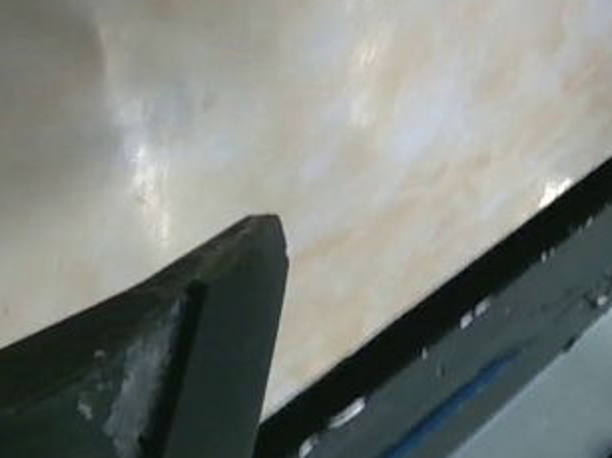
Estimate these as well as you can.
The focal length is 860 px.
Taking point (88, 60) as the reference, how far behind it is point (32, 275) in depth? (Unit: centimetres) Tell me briefly.

Looks like 2.6 centimeters.

what depth is point (583, 138) at
(Unit: centimetres) Tell me briefly.

That's 30.1 centimeters.

By what amount is point (417, 325) deeper than point (236, 435)? (Unit: centimetres) Tell me briefly.

It's 20.0 centimeters farther away.

Need the closer of point (605, 289) and point (437, 174) to the camera. Tell me briefly.

Point (437, 174), it seems.

need distance point (583, 138) to point (88, 60)
(Unit: centimetres) Tell me briefly.

Estimated: 20.7 centimeters.

